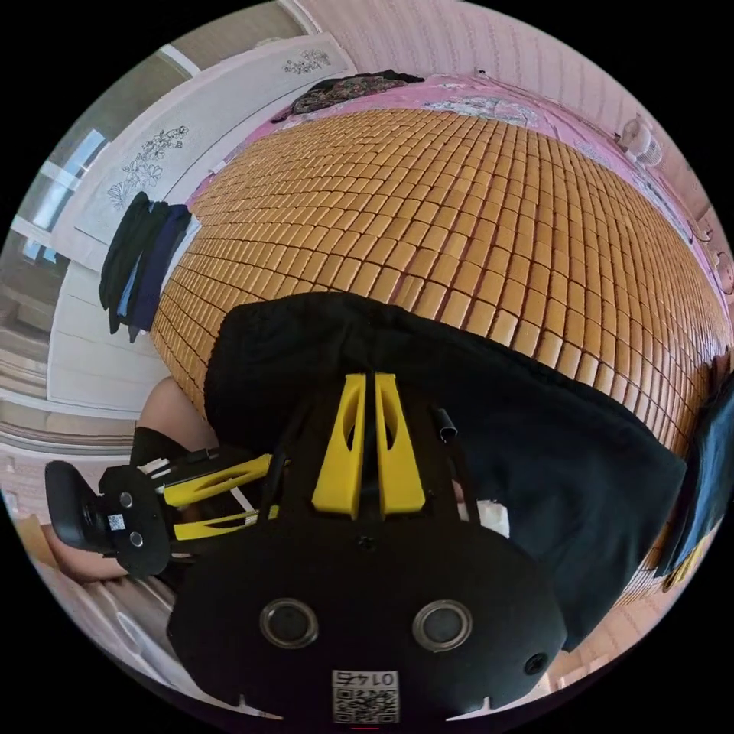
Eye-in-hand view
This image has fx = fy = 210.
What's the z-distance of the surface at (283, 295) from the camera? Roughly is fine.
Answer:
About 0.24 metres.
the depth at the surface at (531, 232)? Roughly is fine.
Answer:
About 0.18 metres.
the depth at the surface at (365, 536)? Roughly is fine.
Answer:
About 0.04 metres.
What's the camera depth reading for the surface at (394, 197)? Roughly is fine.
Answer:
About 0.23 metres.
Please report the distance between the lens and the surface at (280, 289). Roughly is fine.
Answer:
About 0.25 metres.
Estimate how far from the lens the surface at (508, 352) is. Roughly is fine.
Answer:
About 0.16 metres.
